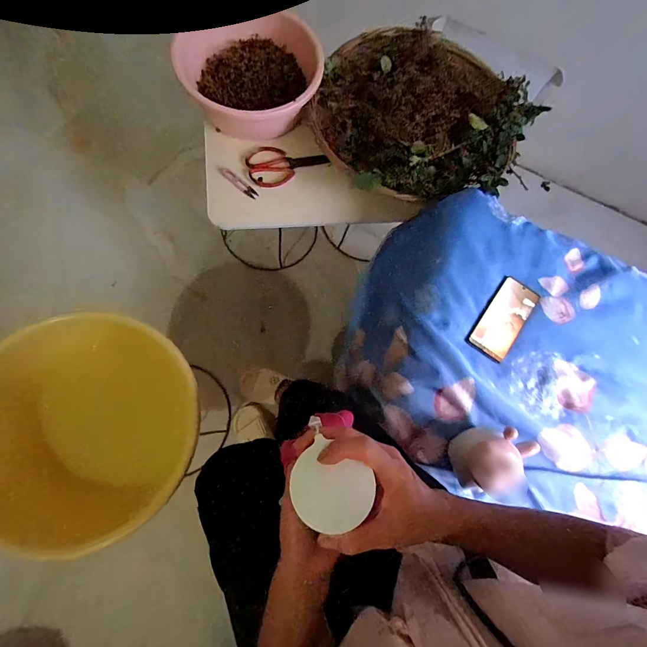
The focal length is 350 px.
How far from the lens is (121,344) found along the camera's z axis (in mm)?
799

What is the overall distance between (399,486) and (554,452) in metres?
0.451

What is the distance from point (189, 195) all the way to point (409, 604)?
137.9 centimetres

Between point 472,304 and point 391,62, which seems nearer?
point 472,304

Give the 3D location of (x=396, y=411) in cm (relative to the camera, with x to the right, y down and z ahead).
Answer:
(12.9, 15.5, 61.6)

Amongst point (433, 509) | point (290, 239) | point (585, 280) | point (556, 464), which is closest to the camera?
point (433, 509)

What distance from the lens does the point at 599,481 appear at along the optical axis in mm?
605

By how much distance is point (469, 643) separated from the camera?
25.0 cm

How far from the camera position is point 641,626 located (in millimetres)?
216

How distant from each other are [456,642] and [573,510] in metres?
0.472

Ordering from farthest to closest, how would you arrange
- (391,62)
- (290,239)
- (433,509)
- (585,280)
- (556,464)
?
(290,239)
(391,62)
(585,280)
(556,464)
(433,509)

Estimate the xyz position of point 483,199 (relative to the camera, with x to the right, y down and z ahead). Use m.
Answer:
(0.321, -0.248, 0.701)

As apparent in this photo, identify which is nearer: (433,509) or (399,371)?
(433,509)

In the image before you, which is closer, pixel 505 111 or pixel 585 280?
pixel 585 280

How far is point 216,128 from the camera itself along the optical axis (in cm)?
84.5

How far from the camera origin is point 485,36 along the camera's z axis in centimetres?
102.9

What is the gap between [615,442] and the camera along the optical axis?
0.619 m

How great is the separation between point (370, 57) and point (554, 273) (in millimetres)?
603

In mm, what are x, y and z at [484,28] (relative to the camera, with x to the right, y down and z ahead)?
(465, -854, 1012)

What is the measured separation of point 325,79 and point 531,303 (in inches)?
25.30

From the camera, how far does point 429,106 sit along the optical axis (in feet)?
2.539

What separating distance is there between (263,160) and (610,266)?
0.767 m

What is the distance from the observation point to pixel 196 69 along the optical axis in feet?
2.652
